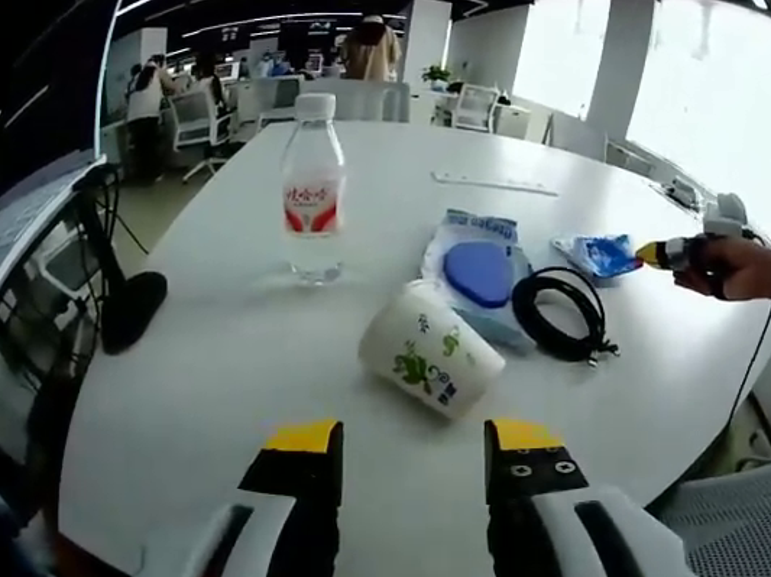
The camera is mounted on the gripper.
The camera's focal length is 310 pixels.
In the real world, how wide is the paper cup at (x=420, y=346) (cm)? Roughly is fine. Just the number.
8
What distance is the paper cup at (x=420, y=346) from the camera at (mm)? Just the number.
180
